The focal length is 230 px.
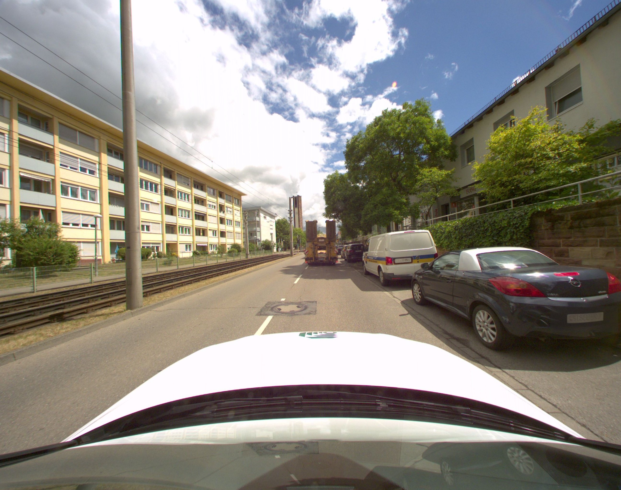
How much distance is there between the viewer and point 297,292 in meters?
7.71

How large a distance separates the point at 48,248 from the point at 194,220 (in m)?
24.8

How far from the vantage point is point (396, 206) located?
12.0 m

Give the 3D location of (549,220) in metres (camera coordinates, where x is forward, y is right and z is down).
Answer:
(4.88, 4.93, -0.47)

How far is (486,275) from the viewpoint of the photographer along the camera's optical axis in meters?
3.39

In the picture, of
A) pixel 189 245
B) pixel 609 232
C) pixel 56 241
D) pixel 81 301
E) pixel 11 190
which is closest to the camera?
pixel 609 232

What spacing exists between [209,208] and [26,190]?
82.2 feet

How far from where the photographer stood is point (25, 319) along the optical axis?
20.8ft

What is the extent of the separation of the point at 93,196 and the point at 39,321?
82.2 feet

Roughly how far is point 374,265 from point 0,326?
10.9 metres

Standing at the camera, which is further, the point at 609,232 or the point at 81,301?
the point at 81,301

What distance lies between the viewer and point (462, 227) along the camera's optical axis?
757 centimetres

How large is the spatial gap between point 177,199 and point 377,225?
32.8m

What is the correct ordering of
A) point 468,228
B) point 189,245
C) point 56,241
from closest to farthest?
point 468,228
point 56,241
point 189,245

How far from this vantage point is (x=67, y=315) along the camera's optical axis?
6.10m

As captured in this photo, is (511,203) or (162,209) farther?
(162,209)

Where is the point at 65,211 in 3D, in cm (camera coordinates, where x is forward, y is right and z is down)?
(2081, -2232, -287)

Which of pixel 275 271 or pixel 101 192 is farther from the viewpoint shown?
pixel 101 192

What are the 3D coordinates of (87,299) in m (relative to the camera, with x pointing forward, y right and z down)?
(8.23, -8.05, 1.96)

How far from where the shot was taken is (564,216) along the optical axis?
459 centimetres

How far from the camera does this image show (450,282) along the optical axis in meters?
4.20

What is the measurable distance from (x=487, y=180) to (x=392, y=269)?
391cm

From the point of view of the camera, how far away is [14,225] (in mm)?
15450
